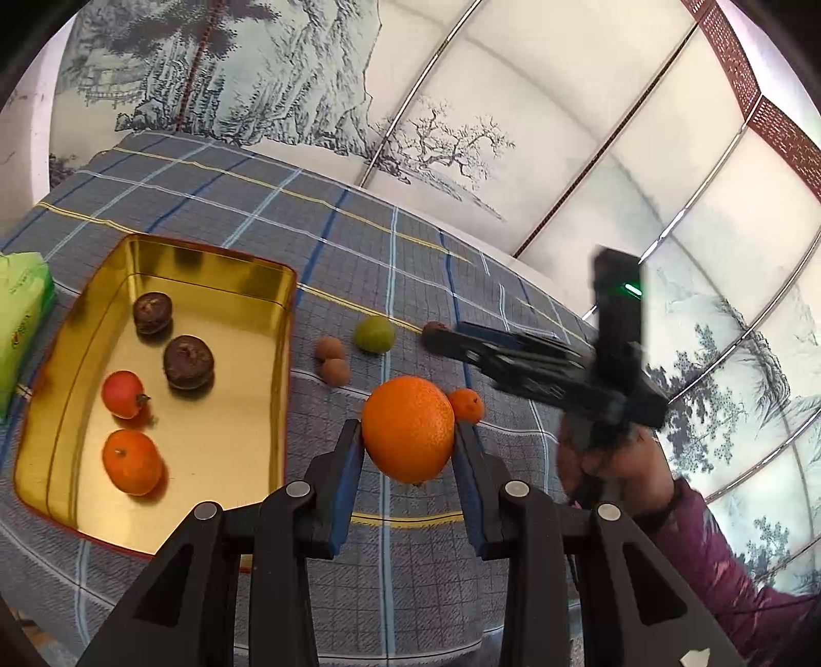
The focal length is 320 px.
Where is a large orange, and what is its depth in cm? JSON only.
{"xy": [408, 429], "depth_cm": 10.2}
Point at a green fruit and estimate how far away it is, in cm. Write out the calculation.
Location: (375, 335)
Edges: (354, 330), (395, 339)
Size in pixels = √((395 − 354)² + (339 − 330)²) = 42 px
Actual size ≈ 4.0 cm
Depth = focal length × actual size / size in pixels = 320 × 4.0 / 42 = 30.5 cm
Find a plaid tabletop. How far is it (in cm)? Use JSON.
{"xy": [421, 565], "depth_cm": 19.5}
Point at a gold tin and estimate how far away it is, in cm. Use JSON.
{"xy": [285, 380], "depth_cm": 19.3}
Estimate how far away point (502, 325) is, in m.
0.49
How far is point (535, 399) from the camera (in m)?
0.17
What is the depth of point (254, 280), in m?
0.26
